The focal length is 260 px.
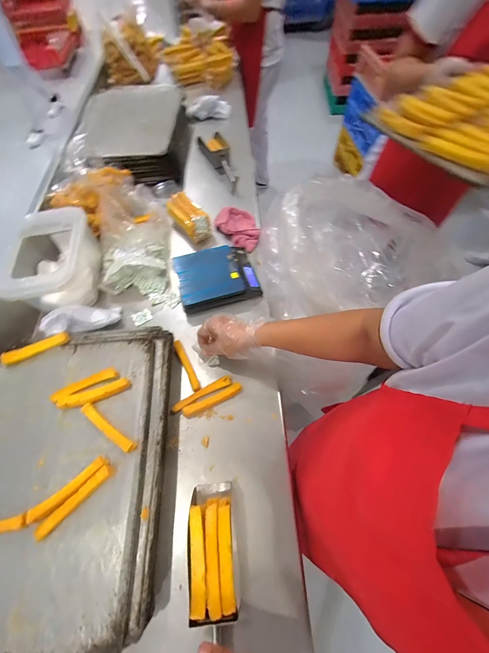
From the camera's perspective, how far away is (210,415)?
1.741 ft

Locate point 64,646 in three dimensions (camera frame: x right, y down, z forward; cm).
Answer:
(-23.7, 42.3, 34.2)

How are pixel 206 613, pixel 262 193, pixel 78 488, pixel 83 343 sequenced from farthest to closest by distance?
pixel 262 193 > pixel 83 343 > pixel 78 488 > pixel 206 613

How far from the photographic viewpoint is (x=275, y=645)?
38.3 centimetres

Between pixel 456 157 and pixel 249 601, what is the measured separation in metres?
0.781

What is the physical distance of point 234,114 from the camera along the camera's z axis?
1.061 metres

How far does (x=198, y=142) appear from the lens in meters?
0.891

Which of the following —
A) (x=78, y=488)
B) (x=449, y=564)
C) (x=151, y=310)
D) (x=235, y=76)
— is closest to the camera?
(x=449, y=564)

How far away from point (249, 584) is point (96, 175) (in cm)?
91.7

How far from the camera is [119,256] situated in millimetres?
661

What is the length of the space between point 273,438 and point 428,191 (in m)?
1.014

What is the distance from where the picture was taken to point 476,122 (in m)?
0.459

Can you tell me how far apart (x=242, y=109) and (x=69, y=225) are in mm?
900

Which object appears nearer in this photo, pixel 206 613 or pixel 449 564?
pixel 449 564

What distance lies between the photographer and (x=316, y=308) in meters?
0.520

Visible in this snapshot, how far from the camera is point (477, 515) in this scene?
0.190 m

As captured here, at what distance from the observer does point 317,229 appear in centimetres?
78.4

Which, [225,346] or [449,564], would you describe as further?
[225,346]

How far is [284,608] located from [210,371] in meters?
0.402

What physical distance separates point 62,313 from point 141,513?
16.89 inches

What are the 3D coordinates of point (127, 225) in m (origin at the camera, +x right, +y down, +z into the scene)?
(-0.288, -0.248, 0.637)

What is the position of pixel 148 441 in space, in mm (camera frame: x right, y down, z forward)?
(-169, 201, 454)

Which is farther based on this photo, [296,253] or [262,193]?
[262,193]
